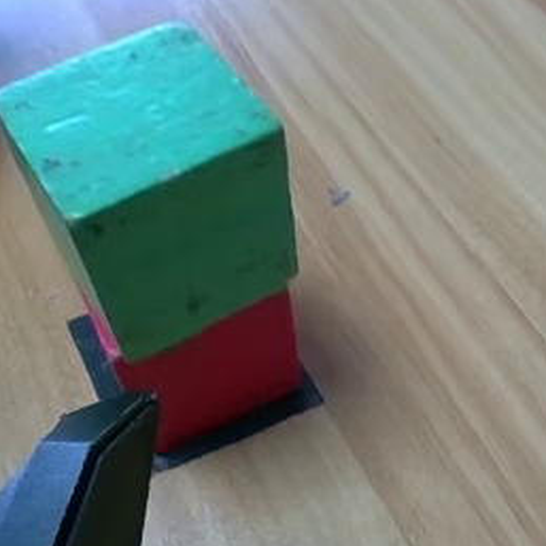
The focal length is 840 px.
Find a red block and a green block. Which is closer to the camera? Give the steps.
Red block: pixel (241, 364), depth ≈ 18.7 cm
Green block: pixel (151, 156), depth ≈ 13.9 cm
Comparison: 13.9 < 18.7
Closer to the camera: green block
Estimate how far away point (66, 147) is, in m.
0.141
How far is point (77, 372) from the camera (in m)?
0.213
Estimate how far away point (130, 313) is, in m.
0.153
